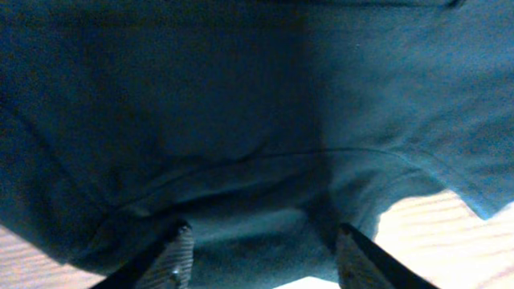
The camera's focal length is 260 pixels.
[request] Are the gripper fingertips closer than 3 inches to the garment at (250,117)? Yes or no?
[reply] yes
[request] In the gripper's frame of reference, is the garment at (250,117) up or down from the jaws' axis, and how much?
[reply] up by 1.5 inches
